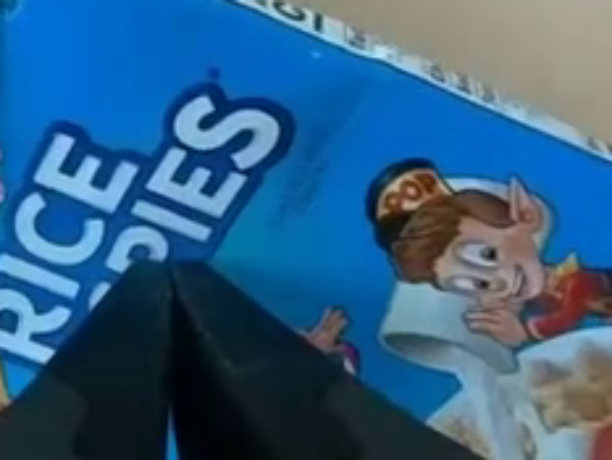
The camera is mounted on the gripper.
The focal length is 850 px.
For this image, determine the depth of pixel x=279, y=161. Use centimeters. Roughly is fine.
10
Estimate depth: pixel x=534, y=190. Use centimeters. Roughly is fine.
11
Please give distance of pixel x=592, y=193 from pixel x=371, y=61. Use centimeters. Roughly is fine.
3
